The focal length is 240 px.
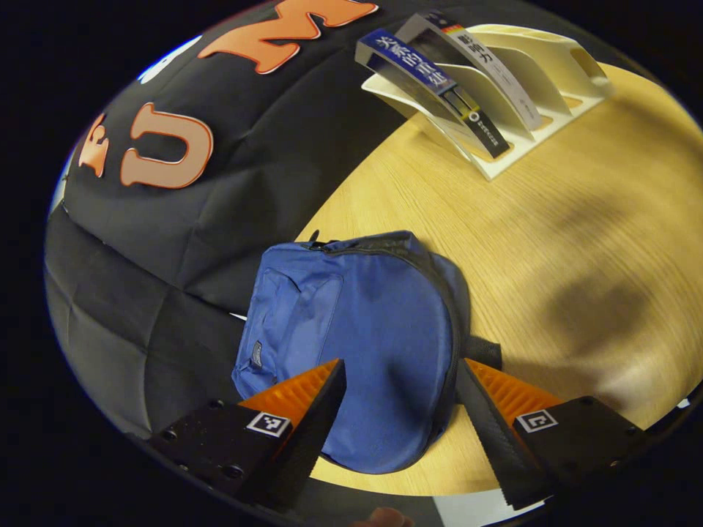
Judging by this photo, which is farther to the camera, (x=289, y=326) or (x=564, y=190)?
(x=289, y=326)

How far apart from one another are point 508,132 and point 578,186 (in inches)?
5.62

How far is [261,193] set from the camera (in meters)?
0.644

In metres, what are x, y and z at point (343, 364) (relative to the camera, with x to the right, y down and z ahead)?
(-0.008, 0.075, 0.142)

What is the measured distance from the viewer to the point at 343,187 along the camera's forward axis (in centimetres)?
66.6

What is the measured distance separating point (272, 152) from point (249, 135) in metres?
0.095

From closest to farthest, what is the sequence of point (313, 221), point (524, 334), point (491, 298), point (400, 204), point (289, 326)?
point (524, 334) → point (491, 298) → point (289, 326) → point (400, 204) → point (313, 221)

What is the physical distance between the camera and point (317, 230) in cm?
66.3

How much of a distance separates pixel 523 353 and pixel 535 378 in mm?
29

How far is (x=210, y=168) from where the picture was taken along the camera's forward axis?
520 millimetres

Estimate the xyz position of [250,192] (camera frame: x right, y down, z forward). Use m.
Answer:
(-0.309, -0.238, 0.628)

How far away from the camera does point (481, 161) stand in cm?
25.4

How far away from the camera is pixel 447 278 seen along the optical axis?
8.25 inches

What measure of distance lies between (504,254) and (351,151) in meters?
0.575

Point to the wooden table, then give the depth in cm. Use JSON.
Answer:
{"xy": [584, 241], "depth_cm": 12.9}

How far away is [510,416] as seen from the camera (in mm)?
59

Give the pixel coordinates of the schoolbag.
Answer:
[364,329]

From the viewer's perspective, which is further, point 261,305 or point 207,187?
point 207,187

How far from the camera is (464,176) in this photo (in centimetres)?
29.3
